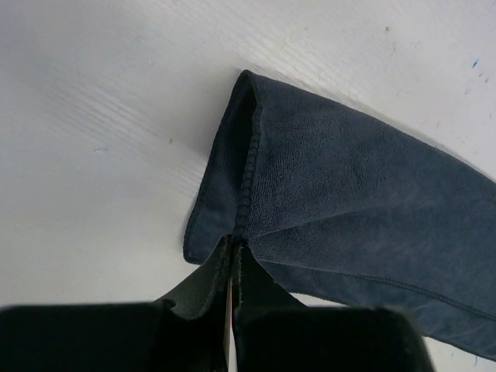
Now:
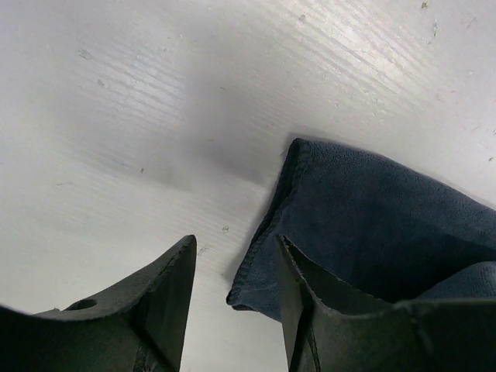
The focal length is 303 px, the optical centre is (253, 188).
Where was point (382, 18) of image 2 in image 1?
[360, 34]
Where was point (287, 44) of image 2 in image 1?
[295, 46]
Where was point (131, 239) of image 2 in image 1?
[150, 206]
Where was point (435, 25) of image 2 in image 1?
[394, 43]
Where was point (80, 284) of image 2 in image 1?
[92, 254]
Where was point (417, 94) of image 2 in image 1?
[383, 91]
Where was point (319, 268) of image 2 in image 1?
on the gripper
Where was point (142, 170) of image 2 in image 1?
[170, 140]
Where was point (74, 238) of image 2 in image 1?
[97, 203]
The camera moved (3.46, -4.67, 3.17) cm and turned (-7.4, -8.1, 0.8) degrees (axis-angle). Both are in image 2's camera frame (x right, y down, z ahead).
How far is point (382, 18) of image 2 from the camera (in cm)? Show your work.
Same point in image 1: (360, 34)
Lens distortion: small
Corrected for the turn = (360, 34) rotated by (7.4, 8.1, -0.8) degrees = (420, -34)
Shift in y = -34 - 18 = -52 px
Pixels from centre = -34 - 188 = -222 px
Depth = (focal length * move down - pixels from centre * move ahead) / shift = (303 * (-4.67) - (-222) * 3.17) / (-52) = (-1415.01 - (-703.74)) / (-52) = -711.27 / (-52) = 13.7 cm
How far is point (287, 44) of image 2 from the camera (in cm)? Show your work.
Same point in image 1: (295, 46)
Lens distortion: small
Corrected for the turn = (295, 46) rotated by (7.4, 8.1, -0.8) degrees = (342, -12)
Shift in y = -12 - 44 = -56 px
Pixels from centre = -12 - 188 = -200 px
Depth = (focal length * move down - pixels from centre * move ahead) / shift = (303 * (-4.67) - (-200) * 3.17) / (-56) = (-1415.01 - (-634)) / (-56) = -781.01 / (-56) = 13.9 cm
